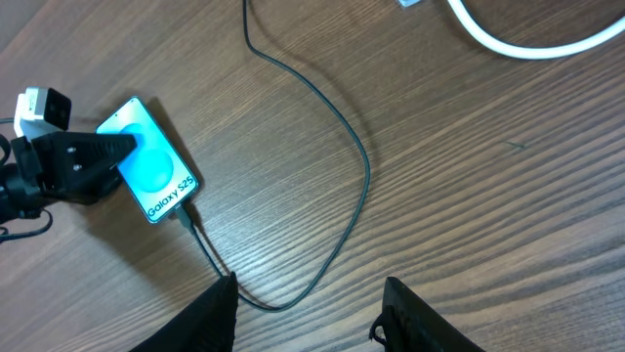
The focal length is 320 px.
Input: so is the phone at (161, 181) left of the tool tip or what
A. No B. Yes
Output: B
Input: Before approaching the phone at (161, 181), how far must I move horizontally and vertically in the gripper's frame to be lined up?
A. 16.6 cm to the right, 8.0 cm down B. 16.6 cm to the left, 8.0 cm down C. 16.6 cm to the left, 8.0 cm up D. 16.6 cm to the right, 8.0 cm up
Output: B
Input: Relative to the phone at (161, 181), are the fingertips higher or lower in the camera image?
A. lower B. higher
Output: A
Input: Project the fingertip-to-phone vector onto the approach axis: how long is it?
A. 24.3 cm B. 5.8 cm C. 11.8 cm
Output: A
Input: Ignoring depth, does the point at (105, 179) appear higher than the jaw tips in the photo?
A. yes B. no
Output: A
